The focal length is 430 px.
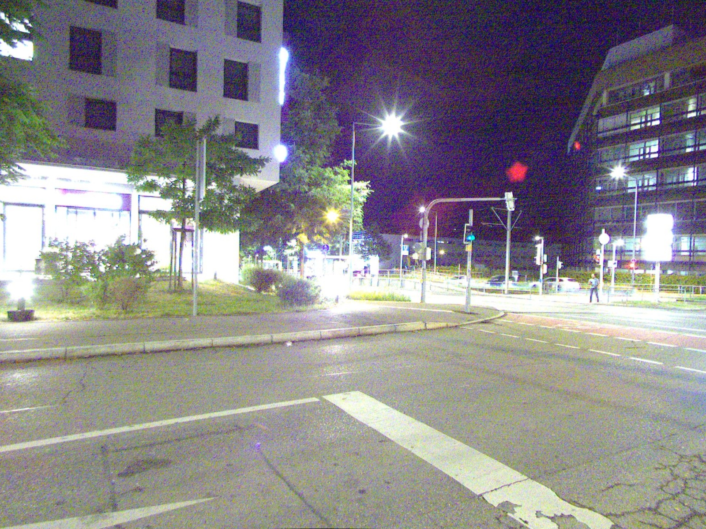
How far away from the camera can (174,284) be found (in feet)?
47.4

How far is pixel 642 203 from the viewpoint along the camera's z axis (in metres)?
56.2

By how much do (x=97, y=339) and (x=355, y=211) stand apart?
90.9ft

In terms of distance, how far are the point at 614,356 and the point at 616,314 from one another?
9.02 m

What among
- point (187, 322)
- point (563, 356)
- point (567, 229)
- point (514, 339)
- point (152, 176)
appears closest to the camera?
point (563, 356)

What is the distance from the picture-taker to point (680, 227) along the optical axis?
52.8 m

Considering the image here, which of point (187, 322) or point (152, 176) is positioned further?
point (152, 176)

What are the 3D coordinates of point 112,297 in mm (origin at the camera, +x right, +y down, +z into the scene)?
(-5109, 682, 8947)

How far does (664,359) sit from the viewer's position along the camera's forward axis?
7627 millimetres

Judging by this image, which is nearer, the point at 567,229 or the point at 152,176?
the point at 152,176

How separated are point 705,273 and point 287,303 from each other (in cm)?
5159

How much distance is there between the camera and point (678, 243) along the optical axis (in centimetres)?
5939

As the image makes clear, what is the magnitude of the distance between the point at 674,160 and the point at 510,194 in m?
40.6

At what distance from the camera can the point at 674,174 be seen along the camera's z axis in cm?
5345

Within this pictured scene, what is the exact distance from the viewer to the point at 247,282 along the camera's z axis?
17.3 meters

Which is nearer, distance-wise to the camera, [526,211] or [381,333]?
[381,333]

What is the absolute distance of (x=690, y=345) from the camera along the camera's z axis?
9254mm

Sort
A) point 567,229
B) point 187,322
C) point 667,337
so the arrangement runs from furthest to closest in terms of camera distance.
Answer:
1. point 567,229
2. point 667,337
3. point 187,322

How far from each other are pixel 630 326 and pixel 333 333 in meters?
8.33

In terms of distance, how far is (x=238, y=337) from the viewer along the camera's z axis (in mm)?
7553

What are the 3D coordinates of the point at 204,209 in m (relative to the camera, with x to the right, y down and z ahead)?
(-4.55, -1.63, 13.04)

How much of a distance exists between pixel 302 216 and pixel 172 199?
59.2ft

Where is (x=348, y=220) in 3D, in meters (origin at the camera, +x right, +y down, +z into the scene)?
(-0.34, -2.76, 28.58)
